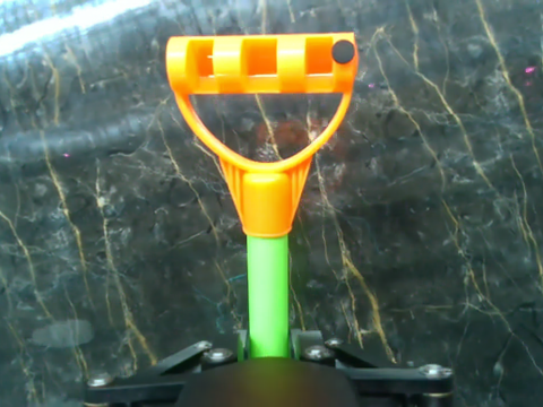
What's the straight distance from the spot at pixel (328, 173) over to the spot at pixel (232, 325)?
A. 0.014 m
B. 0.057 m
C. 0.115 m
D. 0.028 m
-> C.
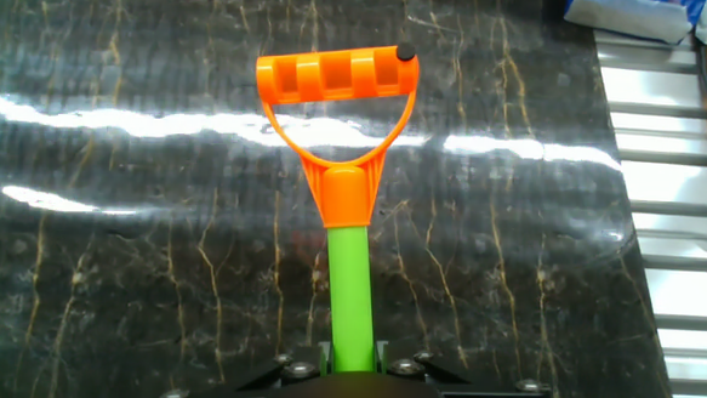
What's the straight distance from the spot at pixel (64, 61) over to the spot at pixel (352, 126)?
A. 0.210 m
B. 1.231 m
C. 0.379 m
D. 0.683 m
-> A.
